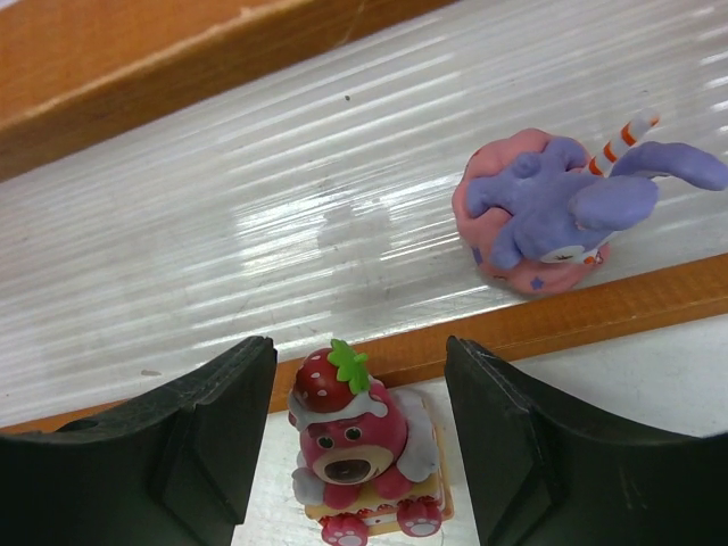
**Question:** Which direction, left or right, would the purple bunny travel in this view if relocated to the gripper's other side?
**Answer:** Left

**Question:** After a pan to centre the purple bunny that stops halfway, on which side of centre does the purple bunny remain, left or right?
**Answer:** Right

